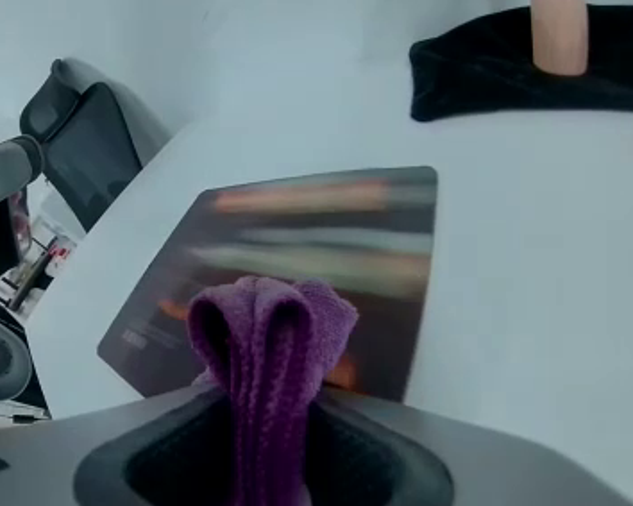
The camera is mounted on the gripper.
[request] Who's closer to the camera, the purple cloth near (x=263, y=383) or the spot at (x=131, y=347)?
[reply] The purple cloth near (x=263, y=383).
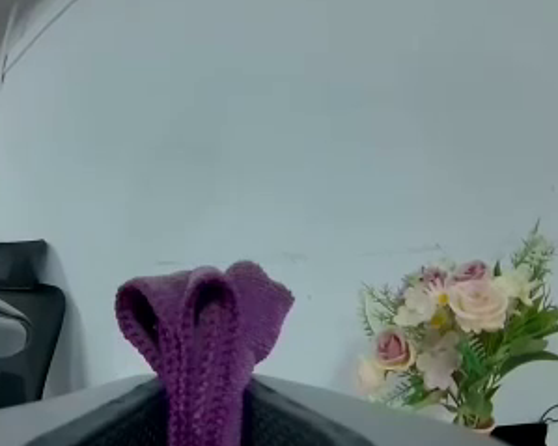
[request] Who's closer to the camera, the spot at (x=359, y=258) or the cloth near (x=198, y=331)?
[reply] The cloth near (x=198, y=331).
